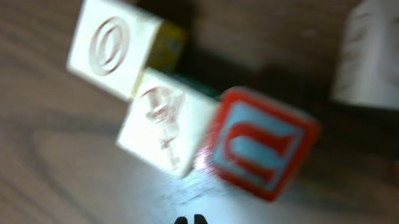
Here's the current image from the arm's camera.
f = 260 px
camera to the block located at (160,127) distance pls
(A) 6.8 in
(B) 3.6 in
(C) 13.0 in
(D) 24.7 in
B
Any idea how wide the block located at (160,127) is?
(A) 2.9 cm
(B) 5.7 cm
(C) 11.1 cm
A
